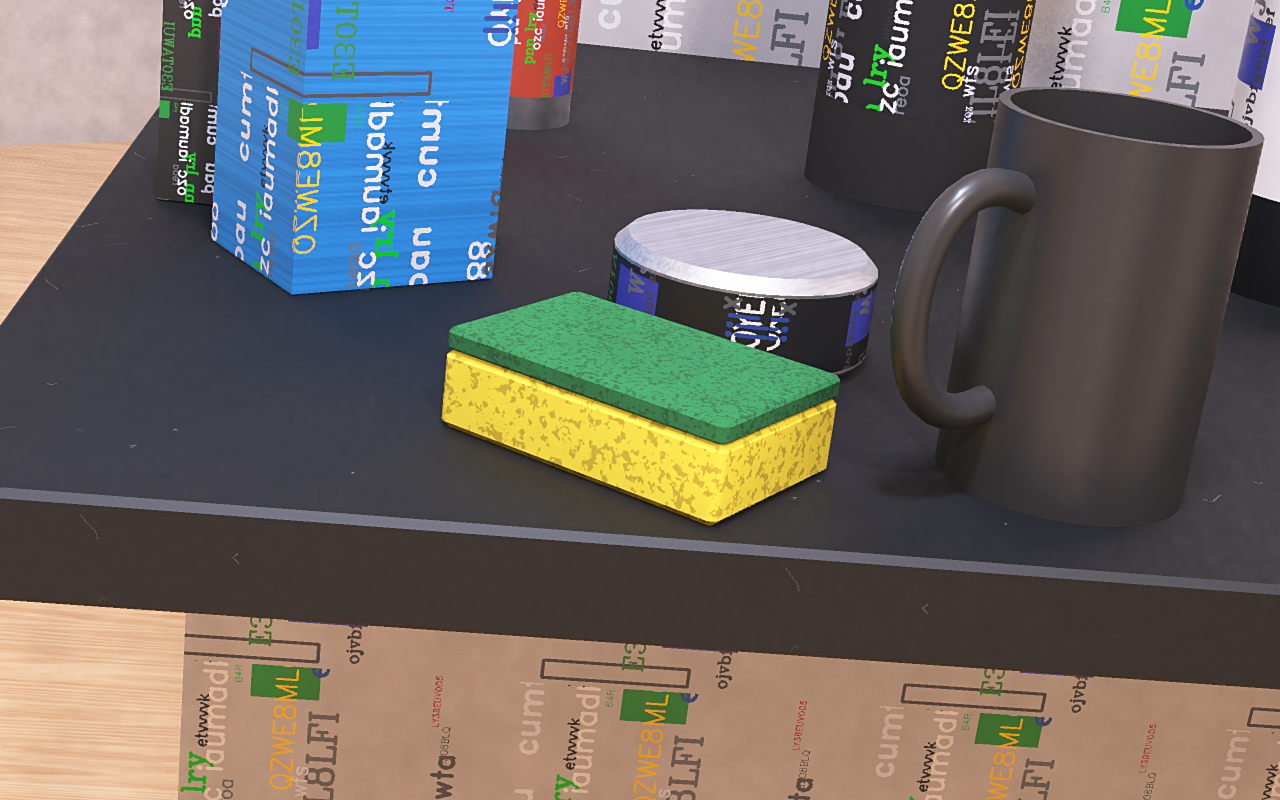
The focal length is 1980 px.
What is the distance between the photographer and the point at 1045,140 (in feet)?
1.676

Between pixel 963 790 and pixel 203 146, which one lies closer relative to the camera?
pixel 203 146

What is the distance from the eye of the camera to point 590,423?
51.6cm

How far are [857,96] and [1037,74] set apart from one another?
1.190 feet

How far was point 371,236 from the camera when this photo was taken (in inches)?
25.54

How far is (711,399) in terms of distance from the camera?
1.668 feet

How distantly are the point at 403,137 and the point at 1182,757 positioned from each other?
0.893 meters

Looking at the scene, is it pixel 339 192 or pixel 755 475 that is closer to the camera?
pixel 755 475

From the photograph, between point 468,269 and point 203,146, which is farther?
point 203,146

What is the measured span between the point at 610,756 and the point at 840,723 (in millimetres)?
154

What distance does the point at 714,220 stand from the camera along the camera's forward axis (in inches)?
25.78

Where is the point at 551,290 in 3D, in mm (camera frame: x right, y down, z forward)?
(-30, -38, 680)

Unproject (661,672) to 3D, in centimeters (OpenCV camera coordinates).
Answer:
(1.4, 17.8, 129.3)

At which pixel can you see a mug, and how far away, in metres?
[1080,302], 0.515 metres

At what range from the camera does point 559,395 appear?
0.521m

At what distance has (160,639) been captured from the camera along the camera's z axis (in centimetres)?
209.8

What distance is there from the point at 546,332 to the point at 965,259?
28.7cm

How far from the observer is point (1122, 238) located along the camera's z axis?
0.507m
